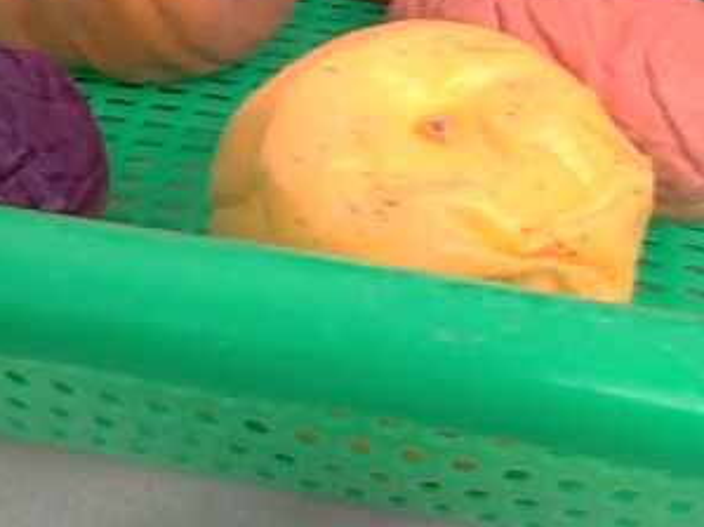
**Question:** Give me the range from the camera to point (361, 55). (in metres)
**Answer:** 0.143 m

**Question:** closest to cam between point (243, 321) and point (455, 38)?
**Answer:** point (243, 321)

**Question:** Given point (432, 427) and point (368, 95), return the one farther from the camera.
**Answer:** point (368, 95)

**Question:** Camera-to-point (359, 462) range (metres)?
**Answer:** 0.148 m

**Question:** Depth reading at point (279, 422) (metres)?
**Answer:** 0.137 m

